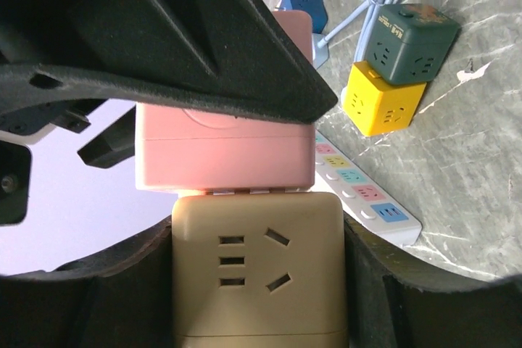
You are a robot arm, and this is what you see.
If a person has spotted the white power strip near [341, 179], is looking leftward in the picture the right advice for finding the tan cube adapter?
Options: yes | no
yes
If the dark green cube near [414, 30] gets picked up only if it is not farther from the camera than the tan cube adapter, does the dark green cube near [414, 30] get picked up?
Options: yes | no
no
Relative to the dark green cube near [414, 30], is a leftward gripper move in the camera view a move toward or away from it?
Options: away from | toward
away from
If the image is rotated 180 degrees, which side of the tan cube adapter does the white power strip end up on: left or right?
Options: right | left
left
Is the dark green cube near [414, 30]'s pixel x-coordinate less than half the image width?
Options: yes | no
no
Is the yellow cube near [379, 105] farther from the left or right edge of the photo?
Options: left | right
left
